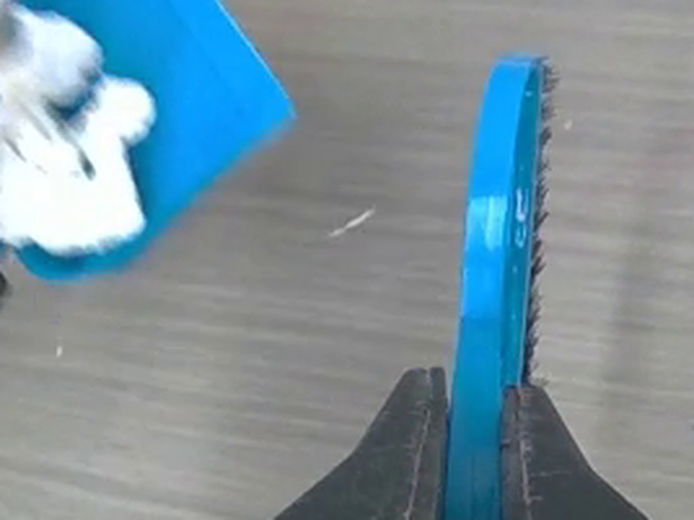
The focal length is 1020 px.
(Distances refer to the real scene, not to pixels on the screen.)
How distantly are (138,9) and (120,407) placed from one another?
20.8 centimetres

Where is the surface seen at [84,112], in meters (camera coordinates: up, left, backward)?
(0.050, 0.088, -0.362)

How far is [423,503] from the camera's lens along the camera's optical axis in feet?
0.319

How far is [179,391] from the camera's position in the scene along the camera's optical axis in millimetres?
491

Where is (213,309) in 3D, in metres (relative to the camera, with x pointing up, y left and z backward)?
(-0.024, 0.062, -0.500)

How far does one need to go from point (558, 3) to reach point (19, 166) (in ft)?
0.888

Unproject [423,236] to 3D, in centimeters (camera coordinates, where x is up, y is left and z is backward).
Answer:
(1.1, -3.7, -47.5)

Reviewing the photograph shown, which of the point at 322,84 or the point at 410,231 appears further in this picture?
the point at 322,84

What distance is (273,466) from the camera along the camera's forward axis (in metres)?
0.461

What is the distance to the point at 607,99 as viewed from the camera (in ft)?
1.533

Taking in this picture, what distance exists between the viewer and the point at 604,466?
41.0 cm

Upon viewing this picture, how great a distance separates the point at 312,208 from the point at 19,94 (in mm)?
181

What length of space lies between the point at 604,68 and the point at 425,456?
1.300 feet

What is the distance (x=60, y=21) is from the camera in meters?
0.360

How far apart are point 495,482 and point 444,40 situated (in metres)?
0.412

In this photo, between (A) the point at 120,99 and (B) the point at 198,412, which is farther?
(B) the point at 198,412

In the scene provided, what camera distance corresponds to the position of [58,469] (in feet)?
1.635

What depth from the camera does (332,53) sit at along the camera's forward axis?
528 millimetres

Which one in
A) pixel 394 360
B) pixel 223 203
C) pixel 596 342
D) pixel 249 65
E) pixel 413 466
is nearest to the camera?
pixel 413 466

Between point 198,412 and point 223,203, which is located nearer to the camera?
point 198,412

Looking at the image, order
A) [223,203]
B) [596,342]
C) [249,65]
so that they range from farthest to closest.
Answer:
[223,203] → [596,342] → [249,65]

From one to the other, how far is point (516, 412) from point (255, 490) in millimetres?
351

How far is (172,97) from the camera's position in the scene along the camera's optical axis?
0.359 metres
